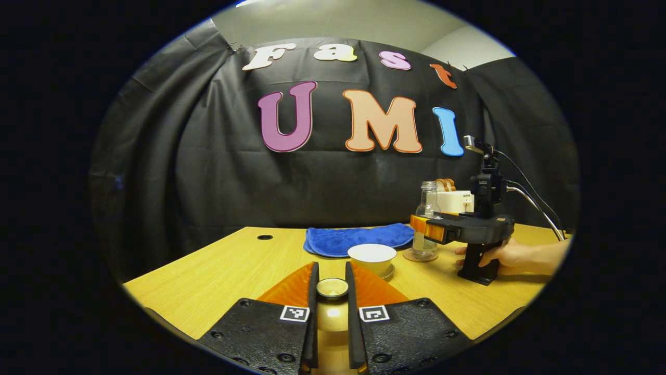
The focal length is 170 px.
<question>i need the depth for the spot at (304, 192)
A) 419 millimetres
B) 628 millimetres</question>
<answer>B)</answer>
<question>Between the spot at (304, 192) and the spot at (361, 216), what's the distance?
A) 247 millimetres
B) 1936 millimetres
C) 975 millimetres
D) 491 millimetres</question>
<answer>A)</answer>
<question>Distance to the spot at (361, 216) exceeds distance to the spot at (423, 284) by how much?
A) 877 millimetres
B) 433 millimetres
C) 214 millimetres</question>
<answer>B)</answer>
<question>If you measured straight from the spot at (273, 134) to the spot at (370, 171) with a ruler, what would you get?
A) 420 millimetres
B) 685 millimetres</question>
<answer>A)</answer>
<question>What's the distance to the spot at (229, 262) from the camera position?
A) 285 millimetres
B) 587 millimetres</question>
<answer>A)</answer>
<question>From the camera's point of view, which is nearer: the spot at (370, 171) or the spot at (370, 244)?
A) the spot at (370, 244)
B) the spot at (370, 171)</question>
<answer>A)</answer>
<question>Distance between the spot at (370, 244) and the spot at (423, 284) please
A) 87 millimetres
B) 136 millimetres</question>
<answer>B)</answer>
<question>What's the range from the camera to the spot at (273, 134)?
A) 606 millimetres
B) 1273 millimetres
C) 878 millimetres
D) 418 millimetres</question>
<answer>A)</answer>
